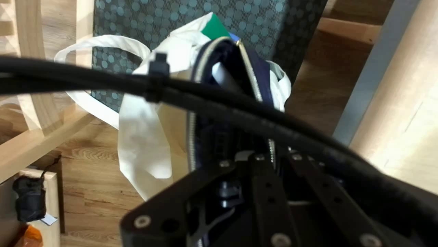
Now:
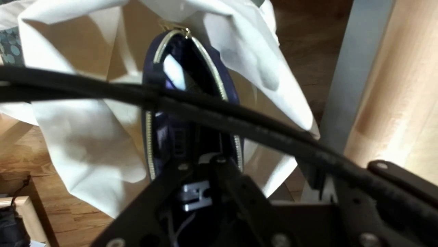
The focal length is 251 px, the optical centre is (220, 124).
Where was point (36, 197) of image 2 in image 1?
[60, 176]
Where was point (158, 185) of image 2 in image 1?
on the gripper
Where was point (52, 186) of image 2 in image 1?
[75, 169]
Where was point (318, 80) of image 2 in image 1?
[331, 129]
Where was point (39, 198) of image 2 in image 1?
[61, 177]
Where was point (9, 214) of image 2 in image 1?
[37, 185]
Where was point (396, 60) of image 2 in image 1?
[358, 144]
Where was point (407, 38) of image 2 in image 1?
[365, 134]
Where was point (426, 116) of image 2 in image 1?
hidden
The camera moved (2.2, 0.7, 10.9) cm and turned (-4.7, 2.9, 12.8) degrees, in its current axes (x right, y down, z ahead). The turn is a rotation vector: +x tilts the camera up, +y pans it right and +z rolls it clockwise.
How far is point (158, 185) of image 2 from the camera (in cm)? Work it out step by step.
Same point in image 1: it moves with the camera, so can't triangulate
Depth by eye ≈ 10.5 cm
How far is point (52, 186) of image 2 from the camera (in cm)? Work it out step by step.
Same point in image 1: (75, 169)
Lens distortion: small
Corrected for the turn = (75, 169) rotated by (4.7, -2.9, -12.8) degrees = (72, 182)
Shift in x = 72 - 52 = 20 px
Pixels from centre = 72 - 220 = -148 px
Depth = (focal length * move right - pixels from centre * move ahead) / shift = (251 * 2.2 - (-148) * 10.9) / 20 = (552.2 - (-1613.2)) / 20 = 2165.4 / 20 = 108.3 cm
